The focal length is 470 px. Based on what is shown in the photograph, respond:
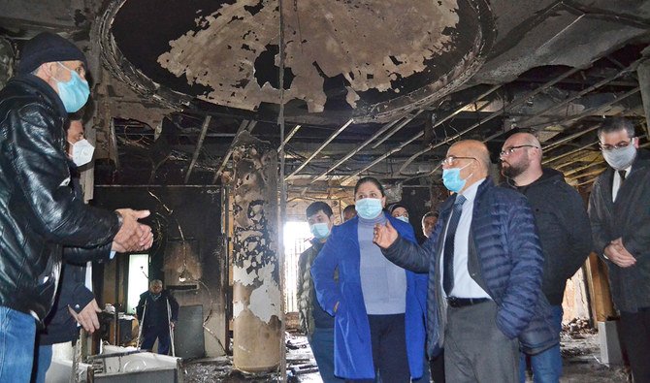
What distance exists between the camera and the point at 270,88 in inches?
124

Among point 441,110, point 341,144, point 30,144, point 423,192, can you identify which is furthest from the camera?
point 423,192

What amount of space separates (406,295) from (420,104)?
4.87 ft

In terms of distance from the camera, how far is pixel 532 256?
2.48 m

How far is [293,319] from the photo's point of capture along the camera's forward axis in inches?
660

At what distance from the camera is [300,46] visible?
3.07 metres

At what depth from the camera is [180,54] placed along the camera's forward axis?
105 inches

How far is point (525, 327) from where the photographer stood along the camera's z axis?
2.42 meters

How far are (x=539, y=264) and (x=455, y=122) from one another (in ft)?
25.1

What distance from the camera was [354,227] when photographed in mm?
3775

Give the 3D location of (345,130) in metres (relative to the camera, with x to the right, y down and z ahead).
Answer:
(0.42, -1.24, 9.55)

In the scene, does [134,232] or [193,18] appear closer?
[134,232]

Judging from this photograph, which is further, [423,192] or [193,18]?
[423,192]

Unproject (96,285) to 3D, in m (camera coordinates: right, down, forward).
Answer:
(-5.38, 2.21, 11.11)

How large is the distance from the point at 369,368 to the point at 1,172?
258cm

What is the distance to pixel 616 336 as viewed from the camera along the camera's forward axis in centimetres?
786

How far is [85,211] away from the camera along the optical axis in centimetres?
187

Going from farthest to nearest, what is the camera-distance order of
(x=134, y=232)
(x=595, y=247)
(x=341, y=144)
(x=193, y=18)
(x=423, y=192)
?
(x=423, y=192), (x=341, y=144), (x=595, y=247), (x=193, y=18), (x=134, y=232)

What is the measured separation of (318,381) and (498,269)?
543 centimetres

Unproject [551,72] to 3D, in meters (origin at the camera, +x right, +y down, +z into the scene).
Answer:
(3.45, -1.82, 7.19)

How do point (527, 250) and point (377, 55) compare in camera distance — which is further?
point (377, 55)

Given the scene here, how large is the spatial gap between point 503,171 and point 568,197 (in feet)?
1.70

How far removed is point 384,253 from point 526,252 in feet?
2.92
